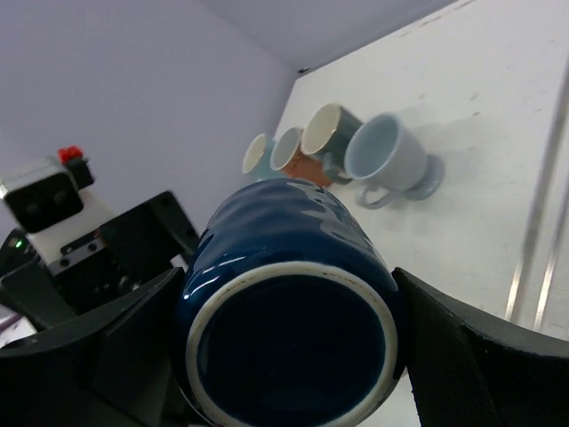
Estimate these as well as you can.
Estimate depth: point <552, 224>. (in centimetres) Return JSON.
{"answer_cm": 30.9}
What's the camera's distance to point <210, 166> (centimetres)? Return JSON.
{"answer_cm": 87.6}
Range to point <23, 186> (centimetres)? Return JSON.
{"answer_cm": 22.1}
